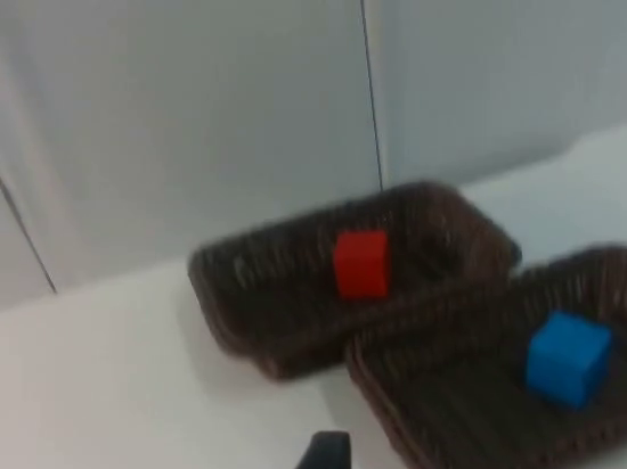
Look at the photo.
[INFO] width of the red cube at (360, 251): 5.2 centimeters
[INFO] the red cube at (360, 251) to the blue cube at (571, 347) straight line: 21.7 centimeters
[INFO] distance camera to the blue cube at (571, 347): 54.4 centimeters
